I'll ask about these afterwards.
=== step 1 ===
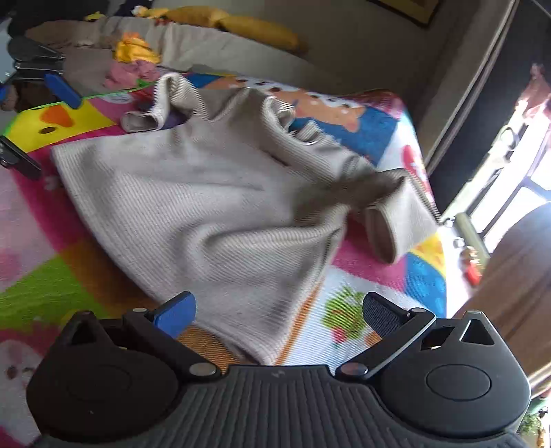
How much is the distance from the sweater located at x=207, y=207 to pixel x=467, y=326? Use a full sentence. From the sweater located at x=207, y=207 to pixel x=467, y=326 it is 8.4 inches.
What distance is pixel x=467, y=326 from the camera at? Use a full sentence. Pixel x=467, y=326 has a depth from the camera of 2.7 inches.
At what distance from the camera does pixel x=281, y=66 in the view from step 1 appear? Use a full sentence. By my estimate, pixel x=281, y=66 in the view from step 1 is 36.8 inches from the camera.
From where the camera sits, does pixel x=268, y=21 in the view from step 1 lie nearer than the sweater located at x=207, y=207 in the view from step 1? Nope
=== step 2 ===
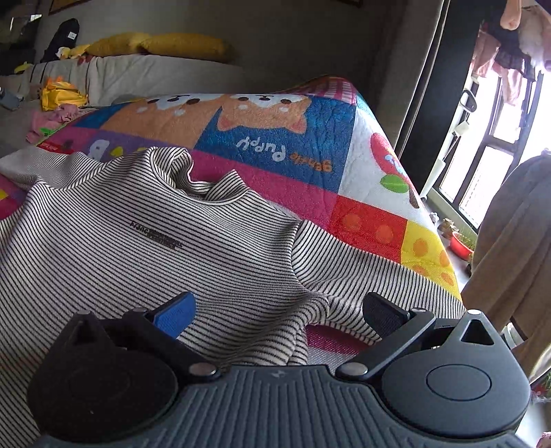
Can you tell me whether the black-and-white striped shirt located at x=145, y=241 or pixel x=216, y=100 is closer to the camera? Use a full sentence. When the black-and-white striped shirt located at x=145, y=241 and pixel x=216, y=100 are compared by distance to the camera, the closer is the black-and-white striped shirt located at x=145, y=241.
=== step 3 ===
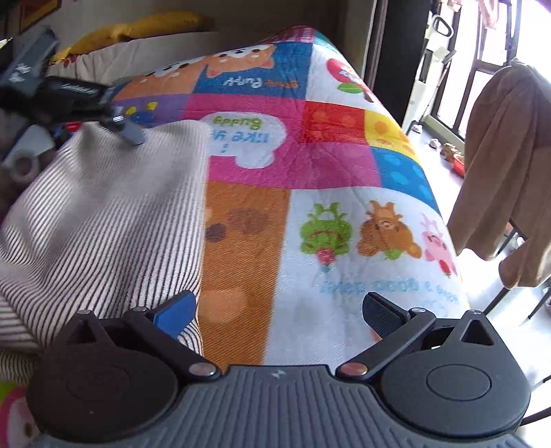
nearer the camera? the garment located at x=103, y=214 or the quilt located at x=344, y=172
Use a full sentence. Comparing how far the garment located at x=103, y=214 and the quilt located at x=344, y=172 are from the camera, the nearer is the garment.
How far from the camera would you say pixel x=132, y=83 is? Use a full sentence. Seen from the camera, pixel x=132, y=83 lies at a depth of 16.0 inches.
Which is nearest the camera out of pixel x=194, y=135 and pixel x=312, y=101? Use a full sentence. From the camera's viewpoint, the closer of pixel x=194, y=135 and pixel x=312, y=101 is pixel x=194, y=135.
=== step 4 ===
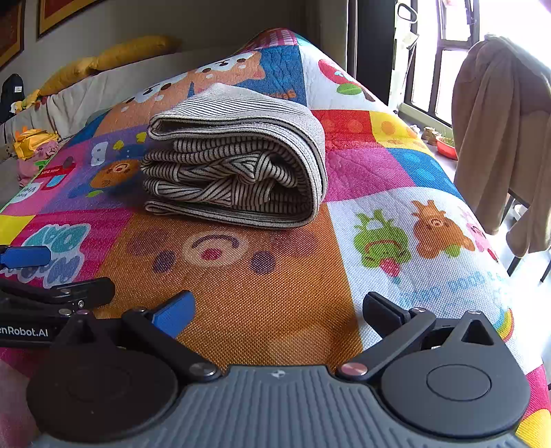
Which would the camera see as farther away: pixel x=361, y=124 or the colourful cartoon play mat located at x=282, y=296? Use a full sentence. Looking at pixel x=361, y=124 and the colourful cartoon play mat located at x=282, y=296, the one further back is pixel x=361, y=124.
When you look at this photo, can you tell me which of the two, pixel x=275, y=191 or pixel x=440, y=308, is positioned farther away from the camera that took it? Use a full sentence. Out of pixel x=275, y=191 and pixel x=440, y=308, the one further from the camera is pixel x=275, y=191.
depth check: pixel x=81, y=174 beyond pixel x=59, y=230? Yep
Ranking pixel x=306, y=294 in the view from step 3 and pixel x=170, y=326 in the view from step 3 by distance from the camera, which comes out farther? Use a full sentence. Given pixel x=306, y=294 in the view from step 3 and pixel x=170, y=326 in the view from step 3, the farther one from the lens is pixel x=306, y=294 in the view from step 3.
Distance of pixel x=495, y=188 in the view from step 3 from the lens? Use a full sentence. Along the camera's viewing axis, pixel x=495, y=188 in the view from step 3 is 24.0 inches out.
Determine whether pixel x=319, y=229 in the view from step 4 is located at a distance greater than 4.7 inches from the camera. Yep
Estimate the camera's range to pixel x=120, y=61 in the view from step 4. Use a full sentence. Pixel x=120, y=61 in the view from step 4 appears at a camera distance of 30.6 inches.
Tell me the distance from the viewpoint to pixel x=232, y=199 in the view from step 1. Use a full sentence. The distance between the lens and pixel x=232, y=199 in the view from step 1 is 9.8 inches.
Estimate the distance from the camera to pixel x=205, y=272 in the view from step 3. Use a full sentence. The estimated depth of pixel x=205, y=272 in the view from step 3 from the camera is 6.8 inches.
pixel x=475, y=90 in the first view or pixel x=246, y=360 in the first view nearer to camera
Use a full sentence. Between pixel x=475, y=90 in the first view and pixel x=246, y=360 in the first view, the one more in the foreground is pixel x=246, y=360 in the first view.
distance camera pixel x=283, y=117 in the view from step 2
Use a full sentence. The camera depth at pixel x=283, y=117 in the view from step 2 is 13.0 inches.
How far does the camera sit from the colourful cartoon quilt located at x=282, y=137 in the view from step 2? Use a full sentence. The image puts the colourful cartoon quilt located at x=282, y=137 in the view from step 2 at a depth of 12.5 inches.
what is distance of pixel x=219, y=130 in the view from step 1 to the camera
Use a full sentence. The image puts pixel x=219, y=130 in the view from step 1 at a depth of 13.1 inches.
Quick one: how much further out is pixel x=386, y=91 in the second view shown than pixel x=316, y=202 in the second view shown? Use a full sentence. Relative to the camera, pixel x=386, y=91 in the second view shown is deeper than pixel x=316, y=202 in the second view shown by 8.1 inches.
